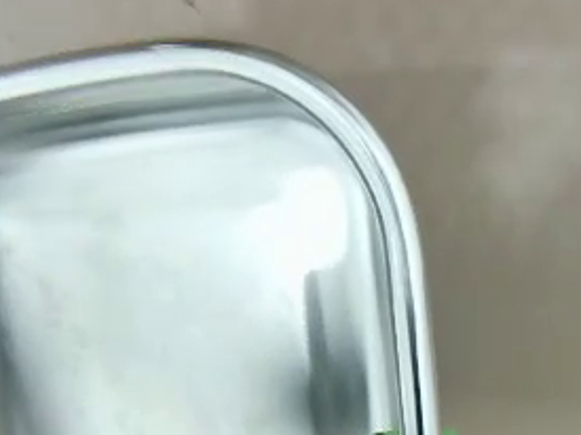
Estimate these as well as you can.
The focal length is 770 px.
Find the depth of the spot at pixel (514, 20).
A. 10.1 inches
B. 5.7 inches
B
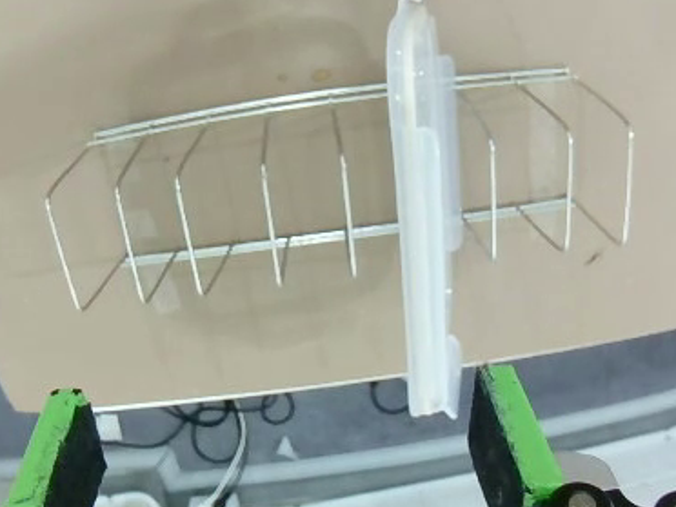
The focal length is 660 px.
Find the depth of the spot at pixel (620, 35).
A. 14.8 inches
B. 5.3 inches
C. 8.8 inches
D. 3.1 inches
A
